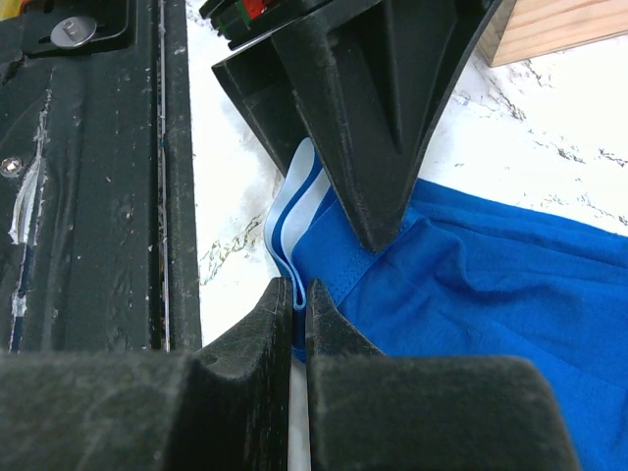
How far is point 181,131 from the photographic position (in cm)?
21.5

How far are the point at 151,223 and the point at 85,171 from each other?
0.054m

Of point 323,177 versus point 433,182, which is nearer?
point 323,177

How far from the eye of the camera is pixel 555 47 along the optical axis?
212 mm

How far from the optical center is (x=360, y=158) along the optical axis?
0.398ft

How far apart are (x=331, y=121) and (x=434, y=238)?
0.243 feet

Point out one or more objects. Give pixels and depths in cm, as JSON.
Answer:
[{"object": "underwear", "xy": [471, 285], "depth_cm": 14.7}]

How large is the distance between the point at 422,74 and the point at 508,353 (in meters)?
0.098

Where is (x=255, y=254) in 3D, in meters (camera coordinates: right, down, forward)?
(-0.028, 0.008, 0.177)

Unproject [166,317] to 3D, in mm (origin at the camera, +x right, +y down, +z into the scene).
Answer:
(-68, 36, 173)

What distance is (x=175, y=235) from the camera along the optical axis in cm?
18.8

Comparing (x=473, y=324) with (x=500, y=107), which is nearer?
(x=473, y=324)

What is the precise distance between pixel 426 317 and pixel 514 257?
0.152 feet

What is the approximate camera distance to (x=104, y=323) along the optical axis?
17.0 centimetres

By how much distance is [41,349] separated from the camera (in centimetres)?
16.6

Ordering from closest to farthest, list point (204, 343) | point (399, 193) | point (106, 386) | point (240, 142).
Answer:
point (106, 386), point (399, 193), point (204, 343), point (240, 142)

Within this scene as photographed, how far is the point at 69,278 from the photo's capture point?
0.592 ft

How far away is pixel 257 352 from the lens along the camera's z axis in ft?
0.258
